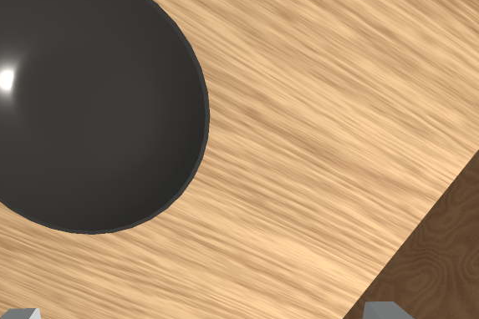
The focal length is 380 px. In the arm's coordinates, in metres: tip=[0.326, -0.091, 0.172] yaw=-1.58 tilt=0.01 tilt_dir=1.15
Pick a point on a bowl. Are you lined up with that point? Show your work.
Bowl: pixel (75, 104)
Going straight down, the gripper lands at: (205, 143)
Offset right in the image ≈ -0.093 m
Offset up in the image ≈ 0.021 m
Image right, in the arm's axes = (cos(yaw), sin(yaw)) = (cos(-1.58), sin(-1.58)) = (-0.009, -1.000)
Image up, in the arm's axes = (-sin(yaw), cos(yaw)) = (1.000, -0.009)
Move = offset right × image right + offset up × image up = -0.093 × (-0.009, -1.000) + 0.021 × (1.000, -0.009) = (0.022, 0.093) m
New position = tip + move = (0.326, -0.091) + (0.022, 0.093) = (0.348, 0.002) m
Distance to move = √(0.022² + 0.093²) = 0.096 m
Lined up (within 0.02 m)? 0.096 ≥ 0.02, so no
